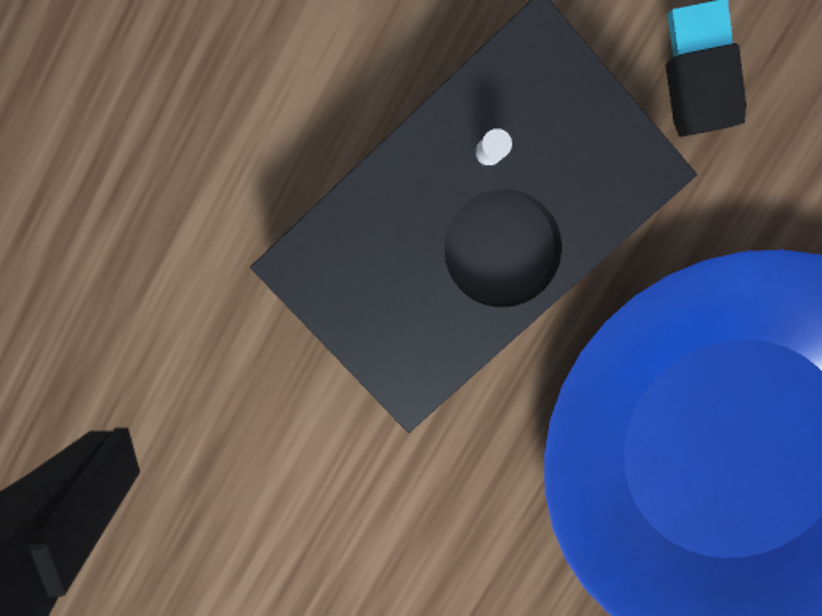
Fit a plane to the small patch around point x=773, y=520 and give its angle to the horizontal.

0°

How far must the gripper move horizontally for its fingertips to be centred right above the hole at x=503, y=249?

3.4 centimeters

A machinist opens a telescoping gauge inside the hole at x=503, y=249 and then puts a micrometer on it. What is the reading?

3.9 centimeters

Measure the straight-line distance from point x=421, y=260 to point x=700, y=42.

12.9 centimeters

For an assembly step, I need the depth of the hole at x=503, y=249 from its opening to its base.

1.0 centimeters

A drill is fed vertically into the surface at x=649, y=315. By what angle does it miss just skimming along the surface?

68°

